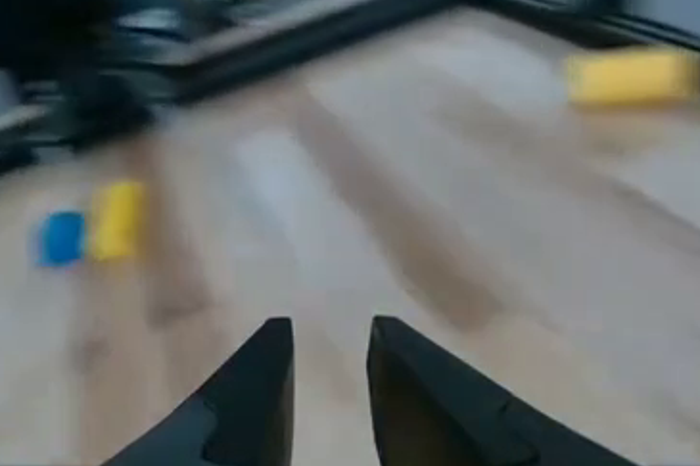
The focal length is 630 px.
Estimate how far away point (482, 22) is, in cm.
56.3
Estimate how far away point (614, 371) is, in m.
0.244
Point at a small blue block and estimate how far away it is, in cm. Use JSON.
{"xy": [62, 233], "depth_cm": 41.8}
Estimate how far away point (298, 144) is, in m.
0.467
